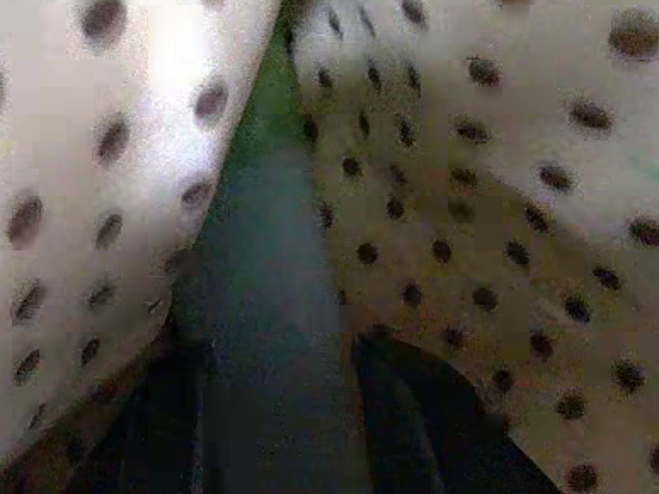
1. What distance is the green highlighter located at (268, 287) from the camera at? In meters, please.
Looks like 0.095 m.
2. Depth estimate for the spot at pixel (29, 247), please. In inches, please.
Roughly 2.4 in.
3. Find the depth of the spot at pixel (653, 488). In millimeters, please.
It's about 85 mm away.
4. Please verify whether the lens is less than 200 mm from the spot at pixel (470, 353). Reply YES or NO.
YES
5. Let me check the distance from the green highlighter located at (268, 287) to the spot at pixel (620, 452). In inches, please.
Close to 2.0 in.
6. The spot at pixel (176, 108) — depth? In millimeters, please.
Close to 72 mm.
